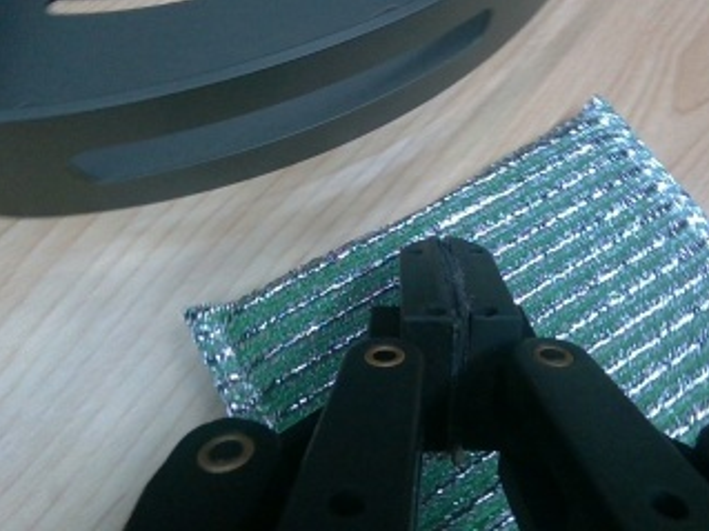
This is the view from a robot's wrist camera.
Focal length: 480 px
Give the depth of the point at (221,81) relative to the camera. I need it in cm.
9.7 cm
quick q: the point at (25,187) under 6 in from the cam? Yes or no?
yes
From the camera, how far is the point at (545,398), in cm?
6.2 cm
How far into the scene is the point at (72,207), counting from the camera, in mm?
130 mm
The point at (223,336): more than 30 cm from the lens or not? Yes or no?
no
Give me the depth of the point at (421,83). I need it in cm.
14.1 cm
